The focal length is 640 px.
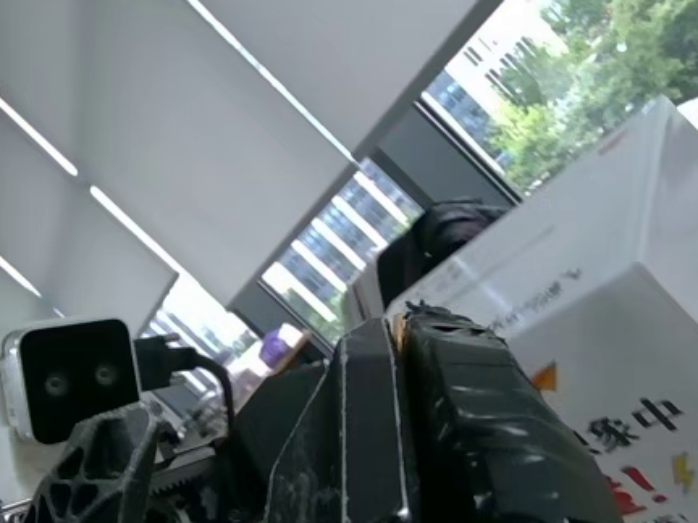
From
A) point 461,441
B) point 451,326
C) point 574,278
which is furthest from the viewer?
point 574,278

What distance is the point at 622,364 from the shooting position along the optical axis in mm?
163

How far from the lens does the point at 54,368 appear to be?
20.7 cm

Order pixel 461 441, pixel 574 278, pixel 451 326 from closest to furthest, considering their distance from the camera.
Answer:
pixel 461 441 → pixel 451 326 → pixel 574 278

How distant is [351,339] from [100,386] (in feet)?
0.519

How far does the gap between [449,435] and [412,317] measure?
1.31 inches

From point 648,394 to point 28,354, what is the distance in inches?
7.32

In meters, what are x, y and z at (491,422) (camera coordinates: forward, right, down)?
(0.062, 0.014, 0.016)

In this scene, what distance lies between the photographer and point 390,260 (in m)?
0.934

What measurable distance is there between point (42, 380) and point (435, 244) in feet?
2.274

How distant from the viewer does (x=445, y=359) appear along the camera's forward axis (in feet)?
0.241

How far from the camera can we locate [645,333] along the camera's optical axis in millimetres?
156

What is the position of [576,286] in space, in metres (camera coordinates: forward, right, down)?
(0.168, 0.059, 0.007)

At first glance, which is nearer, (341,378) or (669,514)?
(341,378)

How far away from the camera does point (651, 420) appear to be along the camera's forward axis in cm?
16.7

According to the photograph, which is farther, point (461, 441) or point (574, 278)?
point (574, 278)

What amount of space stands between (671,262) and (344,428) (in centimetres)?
12.3

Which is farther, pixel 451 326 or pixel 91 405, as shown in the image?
pixel 91 405

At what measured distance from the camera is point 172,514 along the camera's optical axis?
0.587 feet

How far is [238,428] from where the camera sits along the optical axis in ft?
0.658

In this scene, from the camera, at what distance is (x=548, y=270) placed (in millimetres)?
196

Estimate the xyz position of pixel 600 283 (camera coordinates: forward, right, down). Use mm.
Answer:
(157, 62, 5)

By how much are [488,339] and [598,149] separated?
0.647 ft
